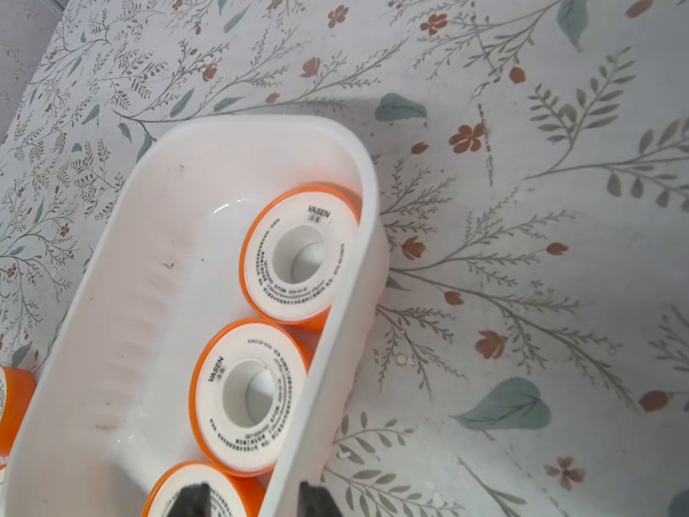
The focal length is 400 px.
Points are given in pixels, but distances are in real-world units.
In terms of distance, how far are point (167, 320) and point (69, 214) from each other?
20.4cm

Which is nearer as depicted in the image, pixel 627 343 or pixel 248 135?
pixel 627 343

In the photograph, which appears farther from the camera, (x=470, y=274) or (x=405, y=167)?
(x=405, y=167)

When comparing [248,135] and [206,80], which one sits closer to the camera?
[248,135]

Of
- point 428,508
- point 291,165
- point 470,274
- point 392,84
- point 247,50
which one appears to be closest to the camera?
point 428,508

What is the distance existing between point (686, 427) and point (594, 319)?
0.04 meters

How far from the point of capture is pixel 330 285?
19.8 cm

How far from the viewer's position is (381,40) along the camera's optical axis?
0.28 metres

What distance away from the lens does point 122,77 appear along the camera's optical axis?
0.41 meters

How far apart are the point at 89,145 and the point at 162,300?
0.24 m

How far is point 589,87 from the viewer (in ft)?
0.72

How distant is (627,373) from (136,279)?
24.7 centimetres

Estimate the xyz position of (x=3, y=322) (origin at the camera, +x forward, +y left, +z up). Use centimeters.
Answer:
(34.3, 35.1, -6.0)

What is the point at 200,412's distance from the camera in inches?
7.81

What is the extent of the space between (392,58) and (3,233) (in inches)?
18.13

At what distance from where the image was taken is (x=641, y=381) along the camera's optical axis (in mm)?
173

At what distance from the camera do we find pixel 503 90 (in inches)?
9.28

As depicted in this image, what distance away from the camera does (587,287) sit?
7.47 inches

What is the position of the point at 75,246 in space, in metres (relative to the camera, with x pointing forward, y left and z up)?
(0.336, 0.255, 0.012)

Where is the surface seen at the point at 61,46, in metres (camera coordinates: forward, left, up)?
(0.508, 0.400, 0.283)

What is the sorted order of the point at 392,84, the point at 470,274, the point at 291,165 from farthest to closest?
the point at 392,84
the point at 291,165
the point at 470,274

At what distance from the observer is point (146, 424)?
236 mm

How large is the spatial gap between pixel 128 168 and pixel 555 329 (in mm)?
344
